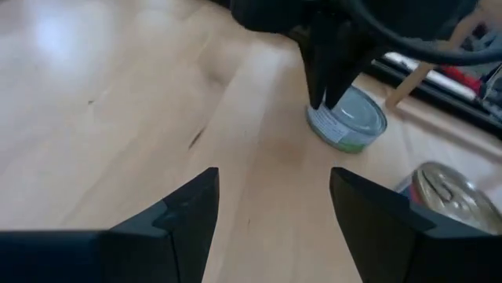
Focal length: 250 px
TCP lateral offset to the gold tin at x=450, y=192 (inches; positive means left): -6.4
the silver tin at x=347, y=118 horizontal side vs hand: right
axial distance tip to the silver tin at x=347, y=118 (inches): 6.2
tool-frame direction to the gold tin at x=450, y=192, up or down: down
